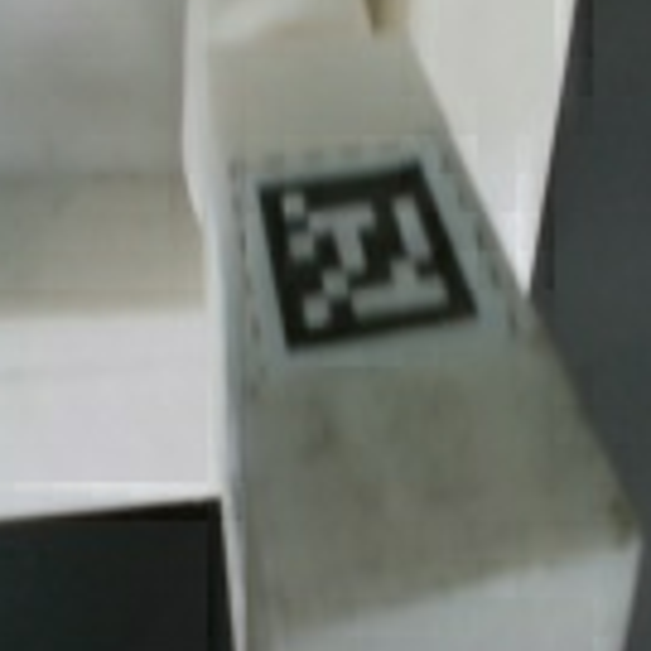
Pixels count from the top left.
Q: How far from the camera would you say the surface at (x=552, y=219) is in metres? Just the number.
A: 0.173
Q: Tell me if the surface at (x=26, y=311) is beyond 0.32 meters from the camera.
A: No
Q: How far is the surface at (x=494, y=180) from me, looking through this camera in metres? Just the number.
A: 0.132
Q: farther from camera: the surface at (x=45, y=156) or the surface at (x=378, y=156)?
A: surface at (x=45, y=156)
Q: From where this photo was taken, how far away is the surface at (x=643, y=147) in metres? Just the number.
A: 0.169
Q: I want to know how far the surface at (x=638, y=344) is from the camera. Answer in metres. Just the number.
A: 0.190
